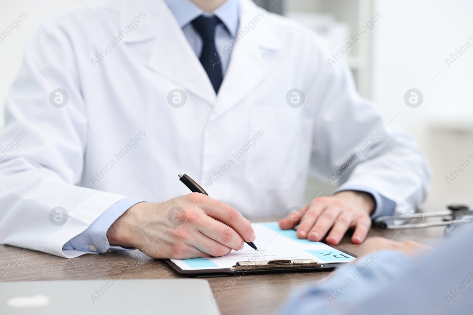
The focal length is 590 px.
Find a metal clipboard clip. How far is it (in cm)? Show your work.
Position in the image: (276, 264)
Edges: (231, 266), (320, 263)
Size in pixels = sqrt((320 - 231)^2 + (266 - 263)^2) = 89 px
Physical size: about 9.7 cm
Distance = focal length * physical size / size in pixels = 590 * 9.7 / 89 = 64.3 cm
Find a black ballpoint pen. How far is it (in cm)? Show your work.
Position in the image: (200, 189)
Edges: (179, 174), (257, 249)
Size in pixels = sqrt((257 - 179)^2 + (249 - 174)^2) = 108 px
Physical size: about 13.5 cm
Distance = focal length * physical size / size in pixels = 590 * 13.5 / 108 = 73.8 cm
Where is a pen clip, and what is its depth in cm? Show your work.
Position in the image: (193, 182)
Edges: (179, 174), (208, 195)
Size in pixels = sqrt((208 - 179)^2 + (195 - 174)^2) = 36 px
Physical size: about 4.4 cm
Distance = focal length * physical size / size in pixels = 590 * 4.4 / 36 = 72.1 cm
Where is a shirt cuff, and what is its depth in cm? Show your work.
Position in the image: (100, 230)
Edges: (77, 250), (136, 199)
Size in pixels = sqrt((136 - 77)^2 + (250 - 199)^2) = 78 px
Physical size: about 9.8 cm
Distance = focal length * physical size / size in pixels = 590 * 9.8 / 78 = 74.1 cm
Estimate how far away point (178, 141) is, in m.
1.018
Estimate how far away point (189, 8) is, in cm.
106.1
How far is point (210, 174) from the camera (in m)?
1.033
